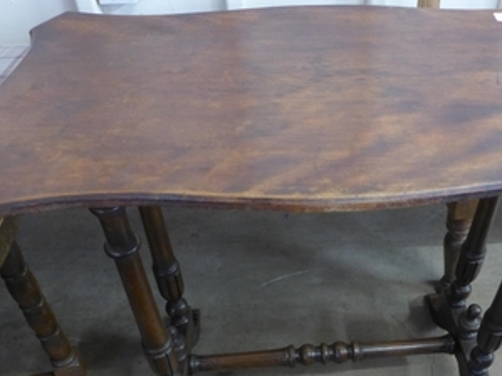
[request] What's the camera's distance to the dark wooden leg at (151, 338)? Give it in m. No need to be exact.
[reply] About 1.28 meters.
[request] Let me know the depth of the surface at (67, 93). Give it in m. No need to be exact.
[reply] About 1.11 meters.
[request] Give me the range from the camera to the surface at (76, 89). Give it in m. No need to be exact.
[reply] About 1.12 meters.
[request] Tell me whether the surface at (444, 111) is closer to the camera than the turned stretcher rail at (321, 353). (Y/N)
[reply] Y.
[request] Find the distance between the surface at (98, 138) and the camera. Give it in m. No need to be exact.
[reply] About 1.04 meters.
